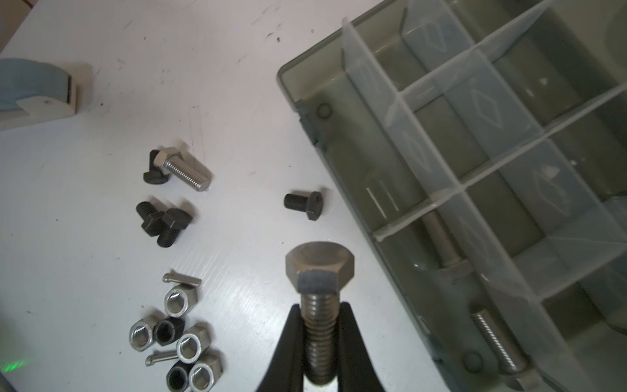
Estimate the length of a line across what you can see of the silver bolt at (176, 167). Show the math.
Real size ≈ 5.5 cm
Endpoints: (159, 151), (203, 191)
Apparent size = √((203 − 159)² + (191 − 151)²) = 59 px
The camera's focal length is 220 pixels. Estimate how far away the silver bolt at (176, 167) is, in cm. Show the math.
Distance from the camera = focal length × real size ÷ apparent size = 220 × 5.5 ÷ 59 = 20.5 cm
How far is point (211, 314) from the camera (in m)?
0.207
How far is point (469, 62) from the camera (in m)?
0.162
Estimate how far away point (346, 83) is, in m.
0.219
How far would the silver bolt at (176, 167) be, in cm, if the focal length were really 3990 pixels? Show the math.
Distance from the camera = focal length × real size ÷ apparent size = 3990 × 5.5 ÷ 59 = 371.9 cm
